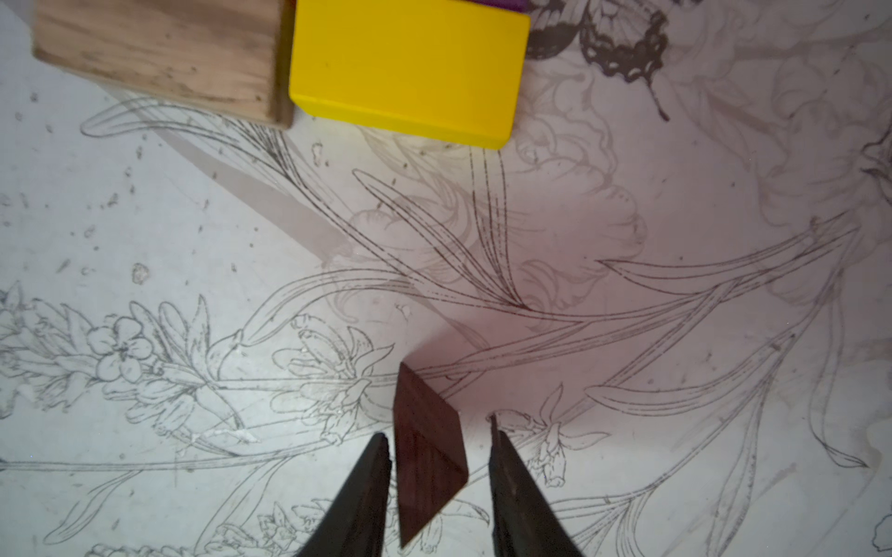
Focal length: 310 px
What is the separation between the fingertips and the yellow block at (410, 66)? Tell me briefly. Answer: 10.3 cm.
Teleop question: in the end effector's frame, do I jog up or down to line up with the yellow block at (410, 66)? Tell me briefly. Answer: Move the gripper up.
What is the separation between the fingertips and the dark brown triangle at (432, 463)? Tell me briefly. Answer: 0.9 cm.
